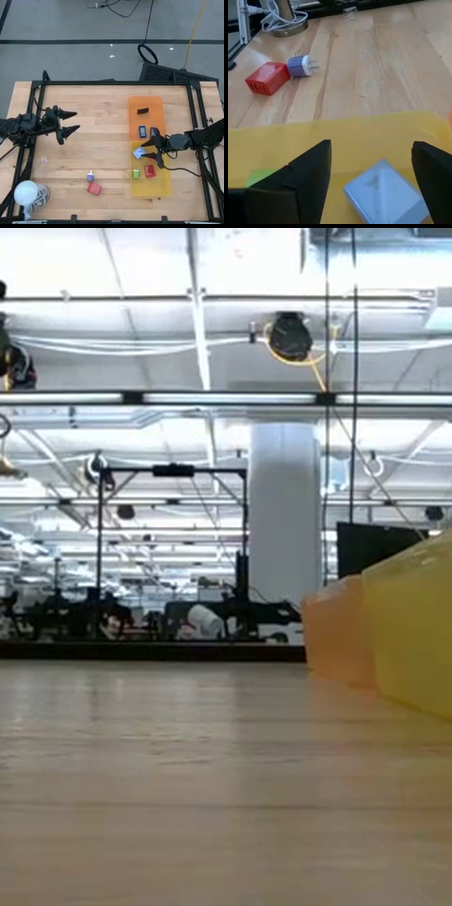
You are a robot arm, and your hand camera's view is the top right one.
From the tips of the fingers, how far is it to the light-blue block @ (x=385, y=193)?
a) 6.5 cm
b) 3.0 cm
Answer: a
